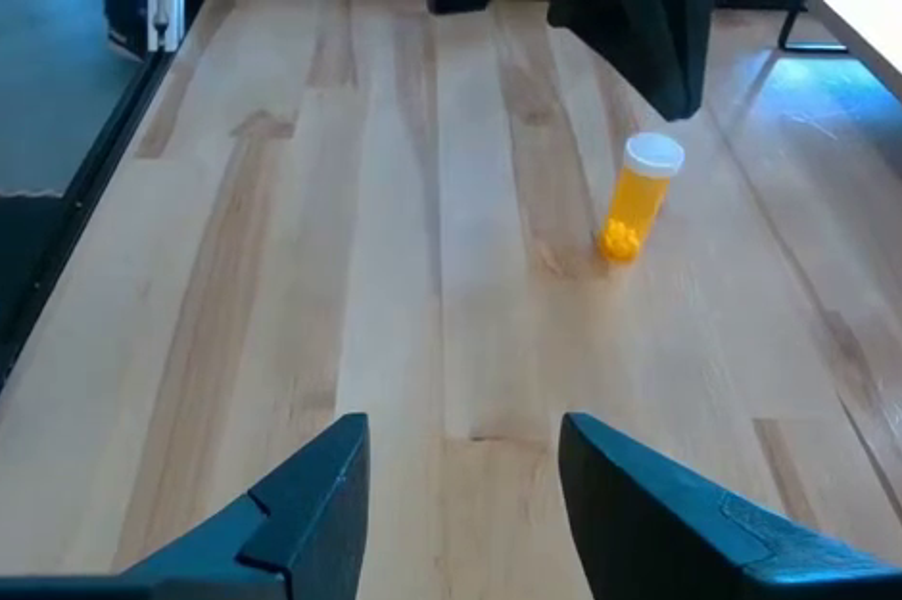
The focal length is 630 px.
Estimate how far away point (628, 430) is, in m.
0.258
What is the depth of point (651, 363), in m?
0.280
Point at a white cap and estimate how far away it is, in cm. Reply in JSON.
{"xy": [651, 150], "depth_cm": 28.1}
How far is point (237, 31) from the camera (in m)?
0.470
